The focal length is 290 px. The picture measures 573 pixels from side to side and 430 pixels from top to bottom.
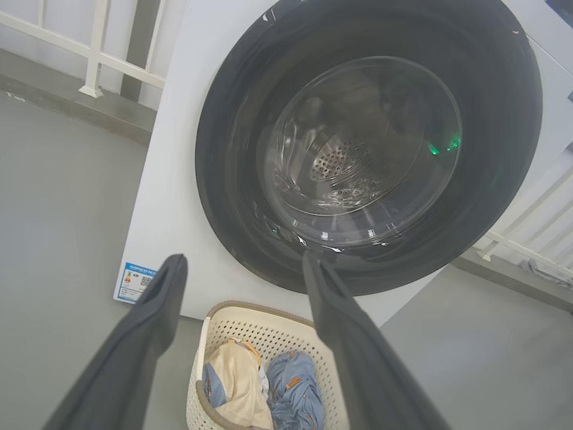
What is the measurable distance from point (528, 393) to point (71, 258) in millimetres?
1423

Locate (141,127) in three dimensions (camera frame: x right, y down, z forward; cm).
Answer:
(-52.6, -31.9, 101.3)

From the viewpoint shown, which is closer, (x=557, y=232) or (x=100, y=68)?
(x=100, y=68)

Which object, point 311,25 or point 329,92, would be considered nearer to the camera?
point 311,25

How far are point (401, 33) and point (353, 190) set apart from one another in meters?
0.253

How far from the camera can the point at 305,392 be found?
1.786 feet

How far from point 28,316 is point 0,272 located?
0.380ft

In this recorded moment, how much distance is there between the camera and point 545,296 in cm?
170.5

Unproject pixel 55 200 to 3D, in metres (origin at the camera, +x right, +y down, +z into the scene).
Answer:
(-0.595, -0.037, 0.690)

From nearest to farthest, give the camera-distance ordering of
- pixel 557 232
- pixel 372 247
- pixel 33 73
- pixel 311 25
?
pixel 311 25, pixel 372 247, pixel 33 73, pixel 557 232

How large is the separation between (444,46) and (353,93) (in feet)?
0.379

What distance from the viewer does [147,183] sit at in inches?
16.45

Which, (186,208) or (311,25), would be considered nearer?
(311,25)

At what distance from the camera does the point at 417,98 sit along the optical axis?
0.427 meters

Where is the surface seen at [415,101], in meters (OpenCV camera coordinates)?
(0.180, -0.160, 0.430)

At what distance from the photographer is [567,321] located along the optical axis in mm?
1727

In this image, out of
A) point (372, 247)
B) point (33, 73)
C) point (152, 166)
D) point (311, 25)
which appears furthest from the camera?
point (33, 73)

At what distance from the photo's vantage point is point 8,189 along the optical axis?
2.120ft

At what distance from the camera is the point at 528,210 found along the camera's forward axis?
1.531 m

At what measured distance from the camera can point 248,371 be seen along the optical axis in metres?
0.515

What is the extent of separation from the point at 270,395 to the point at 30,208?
0.690m

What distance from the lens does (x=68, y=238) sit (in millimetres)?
626

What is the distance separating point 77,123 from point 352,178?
1.059m
